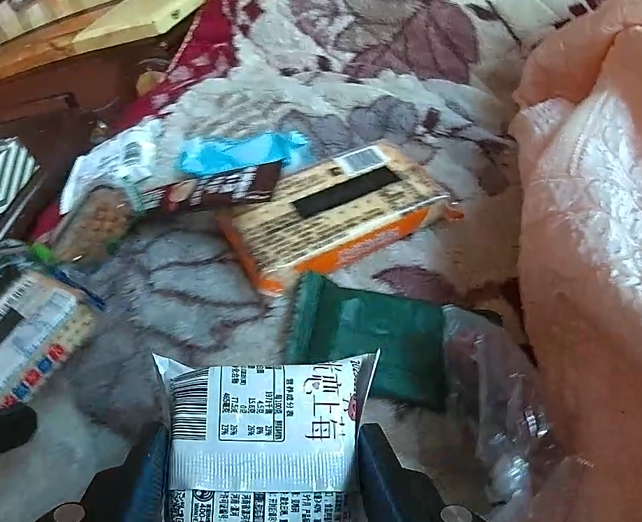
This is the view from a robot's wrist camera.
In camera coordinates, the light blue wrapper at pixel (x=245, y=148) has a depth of 0.221 meters.
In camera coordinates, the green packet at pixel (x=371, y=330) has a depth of 0.182 meters.
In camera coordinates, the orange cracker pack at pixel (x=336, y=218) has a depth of 0.204 meters.
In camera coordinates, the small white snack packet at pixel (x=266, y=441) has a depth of 0.099 meters.
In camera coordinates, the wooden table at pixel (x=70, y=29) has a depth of 0.530 meters.
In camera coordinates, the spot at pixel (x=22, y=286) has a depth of 0.162 meters.
